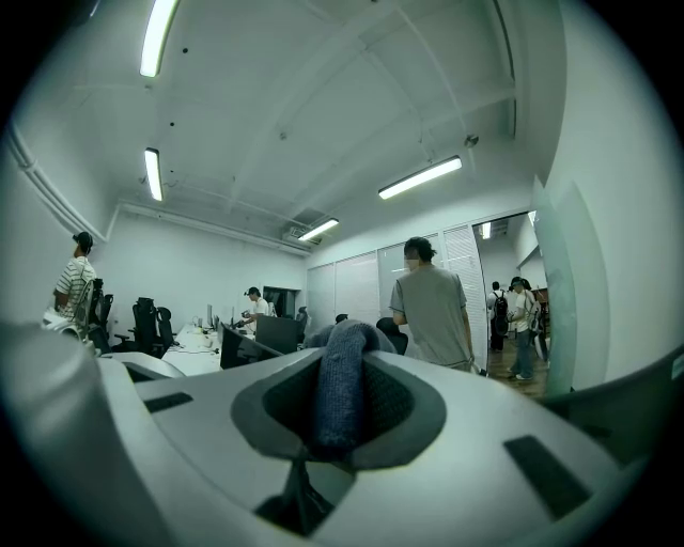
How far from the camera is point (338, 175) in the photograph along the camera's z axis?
2525mm

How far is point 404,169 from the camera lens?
2546 millimetres

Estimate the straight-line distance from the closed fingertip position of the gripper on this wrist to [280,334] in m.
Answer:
0.763

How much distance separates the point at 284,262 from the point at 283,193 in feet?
6.247

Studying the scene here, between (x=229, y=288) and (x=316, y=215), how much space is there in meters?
2.832

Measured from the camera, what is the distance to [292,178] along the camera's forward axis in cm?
277.4

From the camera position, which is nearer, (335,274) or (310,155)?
(310,155)

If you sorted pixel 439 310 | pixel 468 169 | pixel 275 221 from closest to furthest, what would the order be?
pixel 439 310, pixel 468 169, pixel 275 221

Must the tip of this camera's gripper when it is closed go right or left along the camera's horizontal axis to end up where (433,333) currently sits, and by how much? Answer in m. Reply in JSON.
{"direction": "right", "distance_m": 0.629}

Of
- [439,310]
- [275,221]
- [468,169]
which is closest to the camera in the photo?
[439,310]

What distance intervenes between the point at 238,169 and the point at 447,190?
3.530 m

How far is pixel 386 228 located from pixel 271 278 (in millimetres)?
3099

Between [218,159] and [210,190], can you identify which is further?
[210,190]

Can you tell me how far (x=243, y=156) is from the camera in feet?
6.612

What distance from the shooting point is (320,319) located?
3901mm

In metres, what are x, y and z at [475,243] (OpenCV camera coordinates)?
(1.886, -0.389, 1.860)

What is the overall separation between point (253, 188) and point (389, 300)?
3439mm

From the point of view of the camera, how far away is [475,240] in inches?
73.36

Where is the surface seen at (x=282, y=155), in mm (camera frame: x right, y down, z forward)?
(-944, -1882, 2214)

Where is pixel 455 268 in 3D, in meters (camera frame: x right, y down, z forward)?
(1.646, -0.029, 2.018)

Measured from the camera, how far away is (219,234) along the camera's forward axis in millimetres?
3249

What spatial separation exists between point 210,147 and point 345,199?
2795 millimetres

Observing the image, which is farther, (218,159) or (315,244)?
(315,244)

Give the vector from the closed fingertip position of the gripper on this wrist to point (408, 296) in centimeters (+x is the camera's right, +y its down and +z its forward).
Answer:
(48.3, 12.7, 96.2)

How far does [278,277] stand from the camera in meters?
4.216

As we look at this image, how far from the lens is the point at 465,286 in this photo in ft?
6.187

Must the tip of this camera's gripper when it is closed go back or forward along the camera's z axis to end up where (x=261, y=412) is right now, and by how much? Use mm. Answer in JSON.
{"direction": "back", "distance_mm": 52}
